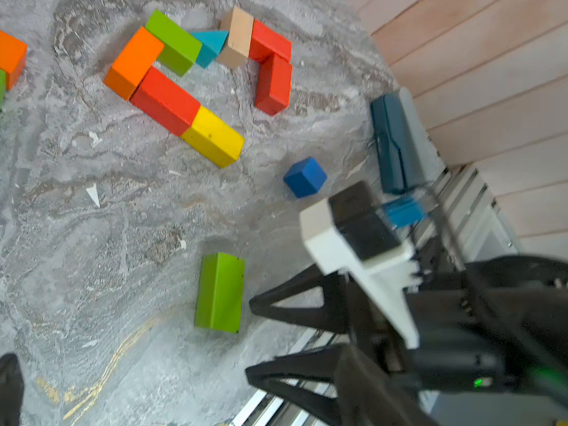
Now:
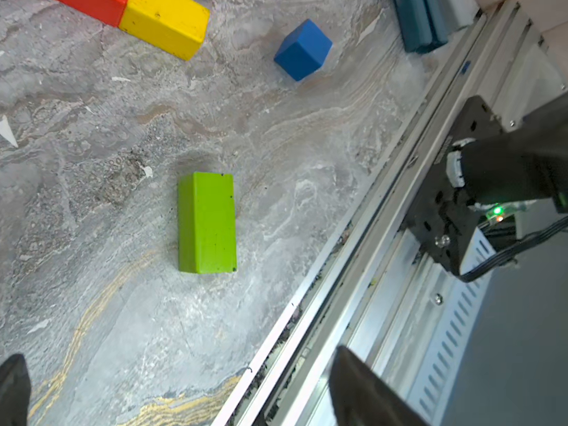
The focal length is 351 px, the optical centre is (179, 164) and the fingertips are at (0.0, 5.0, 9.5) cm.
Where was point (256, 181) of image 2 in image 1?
[258, 268]
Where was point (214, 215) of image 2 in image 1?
[227, 287]
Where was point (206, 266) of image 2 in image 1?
[215, 325]
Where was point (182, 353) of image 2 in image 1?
[187, 393]
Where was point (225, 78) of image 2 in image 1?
[246, 186]
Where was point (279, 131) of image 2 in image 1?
[280, 233]
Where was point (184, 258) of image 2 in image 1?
[200, 316]
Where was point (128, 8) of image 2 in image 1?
[191, 127]
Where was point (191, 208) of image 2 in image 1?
[213, 278]
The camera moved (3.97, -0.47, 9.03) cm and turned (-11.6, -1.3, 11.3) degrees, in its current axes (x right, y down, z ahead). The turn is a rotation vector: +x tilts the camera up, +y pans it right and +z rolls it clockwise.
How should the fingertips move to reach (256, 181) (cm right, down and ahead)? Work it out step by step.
Same point in image 1: (258, 268)
Lens distortion: small
Corrected for the turn = (258, 268) rotated by (11.6, 1.3, -11.3) degrees = (275, 177)
Shift in x = 275 − 256 = 19 px
Pixels from centre = 275 − 179 = 96 px
Depth = (focal length × move right − pixels from centre × move ahead) / shift = (351 × 3.97 − 96 × 9.03) / 19 = (1393.47 − 866.88) / 19 = 526.59 / 19 = 27.7 cm
Right of the camera = (x − centre x) × depth / focal length = (256 − 179) × 27.7 / 351 = 6.1 cm
Down from the camera = (y − centre y) × depth / focal length = (181 − 164) × 27.7 / 351 = 1.3 cm
From the fingertips = (right, down, depth) − fingertips = (6.1, 1.3, 27.7) − (0.0, 5.0, 9.5) = (6.1, -3.7, 18.2) cm
If I closed now, would that point be between the fingertips? no
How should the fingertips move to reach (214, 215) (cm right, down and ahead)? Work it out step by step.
Same point in image 1: (227, 287)
Lens distortion: small
Corrected for the turn = (227, 287) rotated by (11.6, 1.3, -11.3) degrees = (248, 200)
Shift in x = 248 − 214 = 34 px
Pixels from centre = 248 − 179 = 69 px
Depth = (focal length × move right − pixels from centre × move ahead) / shift = (351 × 3.97 − 69 × 9.03) / 34 = (1393.47 − 623.07) / 34 = 770.4 / 34 = 22.7 cm
Right of the camera ≈ 2.2 cm
Down from the camera ≈ 3.1 cm
From the fingertips = (right, down, depth) − fingertips = (2.2, 3.1, 22.7) − (0.0, 5.0, 9.5) = (2.2, -1.9, 13.2) cm
If I closed now, would that point be between the fingertips? no
